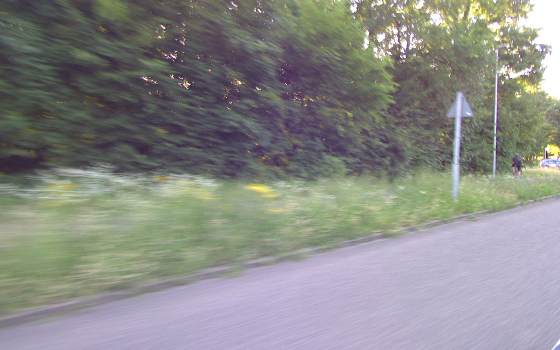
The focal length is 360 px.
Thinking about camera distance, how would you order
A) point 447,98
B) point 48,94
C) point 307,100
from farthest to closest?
point 447,98 > point 307,100 > point 48,94

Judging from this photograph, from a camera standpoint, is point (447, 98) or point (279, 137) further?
point (447, 98)

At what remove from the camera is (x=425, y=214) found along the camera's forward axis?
29.1ft

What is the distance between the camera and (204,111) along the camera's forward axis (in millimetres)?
10625

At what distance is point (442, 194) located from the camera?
10500 millimetres

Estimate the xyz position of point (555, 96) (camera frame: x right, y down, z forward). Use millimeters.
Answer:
(58415, -15971, 76609)

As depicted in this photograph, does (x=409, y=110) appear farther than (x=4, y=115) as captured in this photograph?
Yes

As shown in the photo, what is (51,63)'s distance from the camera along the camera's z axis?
8.65m

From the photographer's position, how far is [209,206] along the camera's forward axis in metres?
5.62

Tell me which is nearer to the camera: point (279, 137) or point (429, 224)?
point (429, 224)

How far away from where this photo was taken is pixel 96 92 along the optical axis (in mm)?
9288

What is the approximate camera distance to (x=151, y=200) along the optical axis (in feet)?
15.7

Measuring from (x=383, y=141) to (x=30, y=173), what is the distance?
12590 millimetres

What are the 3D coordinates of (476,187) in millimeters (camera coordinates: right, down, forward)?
(5893, 371, 10915)

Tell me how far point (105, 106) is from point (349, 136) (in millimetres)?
8761

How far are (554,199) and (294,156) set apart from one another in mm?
10086

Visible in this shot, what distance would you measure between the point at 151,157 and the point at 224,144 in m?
2.25

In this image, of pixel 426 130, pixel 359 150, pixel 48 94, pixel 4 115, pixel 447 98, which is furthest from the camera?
pixel 447 98

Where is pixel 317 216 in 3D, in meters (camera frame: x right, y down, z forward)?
(0.71, 0.75, 6.91)

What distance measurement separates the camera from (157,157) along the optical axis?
9.93 m

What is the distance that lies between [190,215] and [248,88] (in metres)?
7.04

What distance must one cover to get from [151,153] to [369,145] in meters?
9.23

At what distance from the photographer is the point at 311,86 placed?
46.9 feet
